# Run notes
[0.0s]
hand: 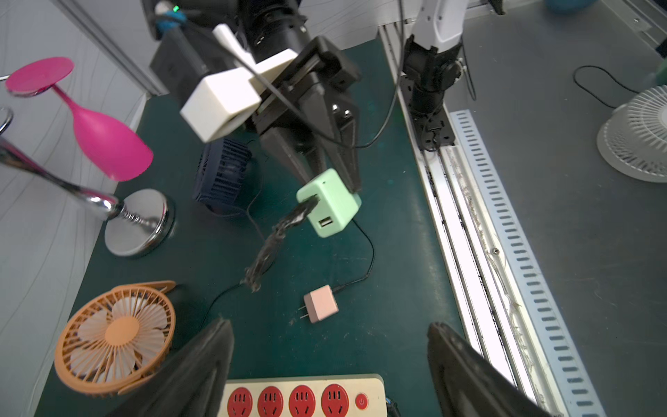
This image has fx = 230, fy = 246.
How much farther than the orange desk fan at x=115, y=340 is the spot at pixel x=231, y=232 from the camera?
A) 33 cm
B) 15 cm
B
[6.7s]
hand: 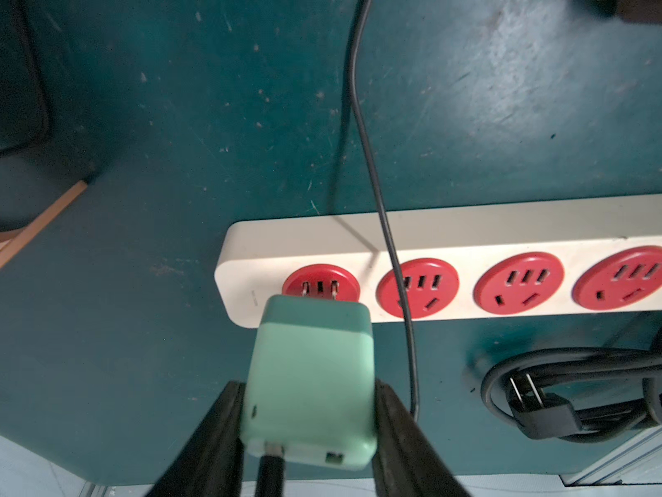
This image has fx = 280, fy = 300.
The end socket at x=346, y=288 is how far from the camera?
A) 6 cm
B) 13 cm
B
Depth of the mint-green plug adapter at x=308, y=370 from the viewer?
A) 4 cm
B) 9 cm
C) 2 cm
B
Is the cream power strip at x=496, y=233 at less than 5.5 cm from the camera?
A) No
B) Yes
A
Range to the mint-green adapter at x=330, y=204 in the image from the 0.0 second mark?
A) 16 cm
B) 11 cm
A
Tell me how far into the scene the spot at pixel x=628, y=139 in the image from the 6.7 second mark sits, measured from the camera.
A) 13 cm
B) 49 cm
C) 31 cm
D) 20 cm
A
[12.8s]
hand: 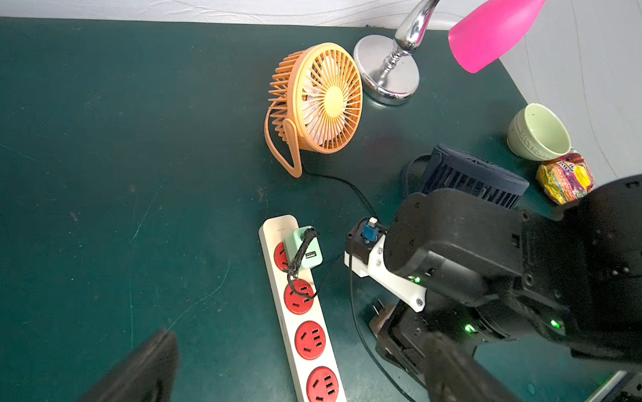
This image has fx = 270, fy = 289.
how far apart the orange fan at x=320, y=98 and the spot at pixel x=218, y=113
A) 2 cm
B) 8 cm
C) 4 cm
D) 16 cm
D
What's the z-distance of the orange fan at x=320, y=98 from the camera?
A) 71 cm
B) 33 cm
B
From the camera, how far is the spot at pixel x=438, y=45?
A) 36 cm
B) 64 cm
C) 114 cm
B
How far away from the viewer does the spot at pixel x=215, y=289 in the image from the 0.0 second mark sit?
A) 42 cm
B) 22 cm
A
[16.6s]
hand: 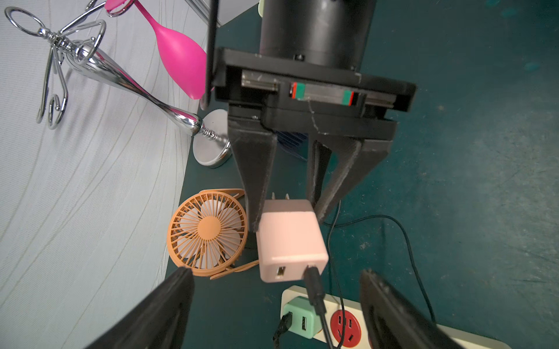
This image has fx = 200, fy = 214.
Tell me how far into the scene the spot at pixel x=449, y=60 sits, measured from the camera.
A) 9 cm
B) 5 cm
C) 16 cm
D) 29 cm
D
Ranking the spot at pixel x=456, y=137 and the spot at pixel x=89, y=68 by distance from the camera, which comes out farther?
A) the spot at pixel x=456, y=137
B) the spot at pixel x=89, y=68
B
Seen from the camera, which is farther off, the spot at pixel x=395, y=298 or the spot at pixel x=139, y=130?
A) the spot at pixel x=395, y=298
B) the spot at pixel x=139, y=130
B
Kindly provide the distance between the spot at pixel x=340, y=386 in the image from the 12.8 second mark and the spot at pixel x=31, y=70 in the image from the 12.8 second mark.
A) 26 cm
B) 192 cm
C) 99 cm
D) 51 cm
D
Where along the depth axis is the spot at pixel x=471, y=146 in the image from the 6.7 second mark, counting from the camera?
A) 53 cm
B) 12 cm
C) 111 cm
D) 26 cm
B
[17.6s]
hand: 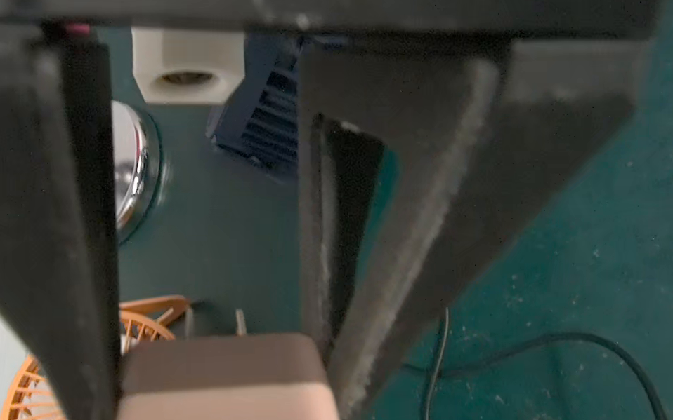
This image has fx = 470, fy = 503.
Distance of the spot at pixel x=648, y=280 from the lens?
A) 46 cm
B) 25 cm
B
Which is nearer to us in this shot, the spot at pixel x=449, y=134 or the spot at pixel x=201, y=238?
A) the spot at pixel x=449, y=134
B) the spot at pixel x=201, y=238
A
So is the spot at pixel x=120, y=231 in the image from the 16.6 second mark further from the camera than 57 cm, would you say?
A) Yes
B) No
B
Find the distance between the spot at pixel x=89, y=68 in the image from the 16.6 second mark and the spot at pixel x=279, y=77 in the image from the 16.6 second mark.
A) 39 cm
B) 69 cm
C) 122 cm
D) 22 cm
A
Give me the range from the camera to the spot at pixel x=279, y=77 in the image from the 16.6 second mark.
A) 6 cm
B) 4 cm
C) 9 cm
C
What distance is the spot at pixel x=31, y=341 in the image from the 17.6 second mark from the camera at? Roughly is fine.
5 cm
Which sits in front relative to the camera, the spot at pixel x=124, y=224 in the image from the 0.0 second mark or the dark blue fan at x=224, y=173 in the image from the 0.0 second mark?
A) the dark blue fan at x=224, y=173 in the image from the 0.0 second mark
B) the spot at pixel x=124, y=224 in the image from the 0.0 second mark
A
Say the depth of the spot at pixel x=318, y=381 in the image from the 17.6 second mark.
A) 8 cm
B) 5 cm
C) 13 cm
A
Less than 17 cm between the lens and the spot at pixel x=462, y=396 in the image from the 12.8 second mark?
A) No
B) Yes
B
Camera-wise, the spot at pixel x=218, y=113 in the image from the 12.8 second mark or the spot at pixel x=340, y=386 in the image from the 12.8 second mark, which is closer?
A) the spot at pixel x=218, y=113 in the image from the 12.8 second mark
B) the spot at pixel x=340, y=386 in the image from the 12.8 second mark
B
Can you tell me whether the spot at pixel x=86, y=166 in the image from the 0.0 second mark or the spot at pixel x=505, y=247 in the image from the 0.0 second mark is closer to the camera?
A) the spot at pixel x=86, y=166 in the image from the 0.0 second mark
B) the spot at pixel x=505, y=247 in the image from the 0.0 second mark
B
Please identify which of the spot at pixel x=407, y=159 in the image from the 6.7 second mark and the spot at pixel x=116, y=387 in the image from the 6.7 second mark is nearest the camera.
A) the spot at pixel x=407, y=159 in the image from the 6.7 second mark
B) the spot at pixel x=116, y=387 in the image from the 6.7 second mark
A
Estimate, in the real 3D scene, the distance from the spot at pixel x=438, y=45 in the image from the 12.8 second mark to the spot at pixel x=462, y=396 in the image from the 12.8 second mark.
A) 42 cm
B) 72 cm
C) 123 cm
B
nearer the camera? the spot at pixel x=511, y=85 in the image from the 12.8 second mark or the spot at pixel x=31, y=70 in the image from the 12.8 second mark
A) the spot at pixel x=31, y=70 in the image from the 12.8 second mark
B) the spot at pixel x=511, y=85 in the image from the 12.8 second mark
A
